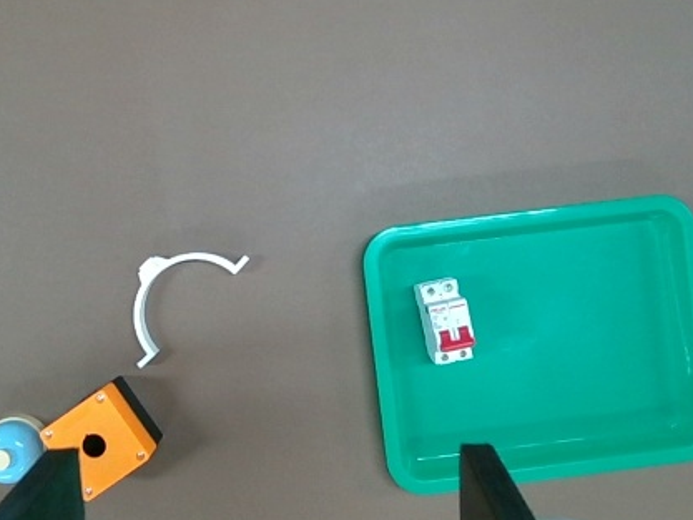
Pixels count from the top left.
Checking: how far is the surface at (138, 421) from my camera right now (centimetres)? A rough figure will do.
approximately 61 cm

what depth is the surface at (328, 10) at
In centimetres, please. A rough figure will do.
approximately 64 cm

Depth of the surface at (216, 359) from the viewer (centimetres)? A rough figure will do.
approximately 65 cm

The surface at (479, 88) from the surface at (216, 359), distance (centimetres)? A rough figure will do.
approximately 38 cm

